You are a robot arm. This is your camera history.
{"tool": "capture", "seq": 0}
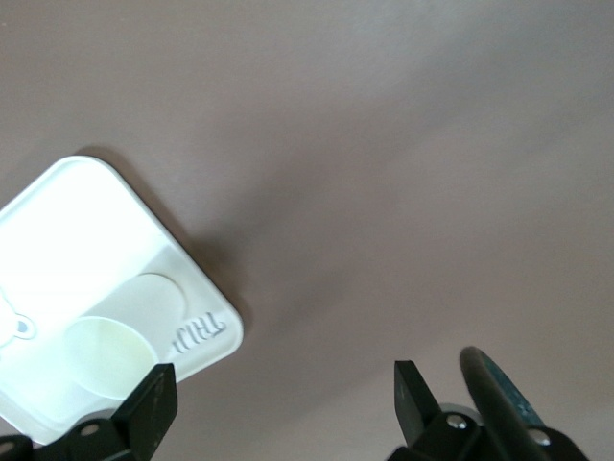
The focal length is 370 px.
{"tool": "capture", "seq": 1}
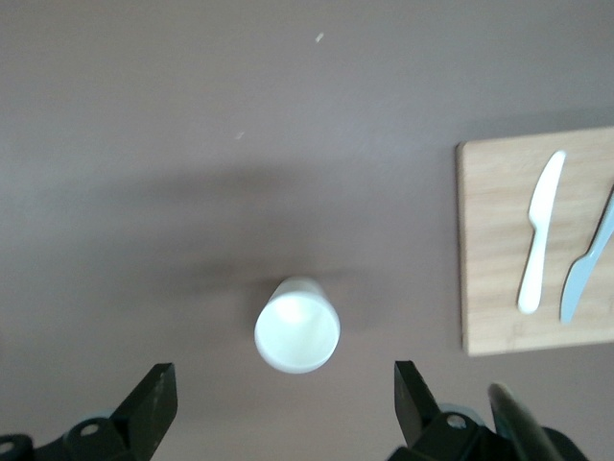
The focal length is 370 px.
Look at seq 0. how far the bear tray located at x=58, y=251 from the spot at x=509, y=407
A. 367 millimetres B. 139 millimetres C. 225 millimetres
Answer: A
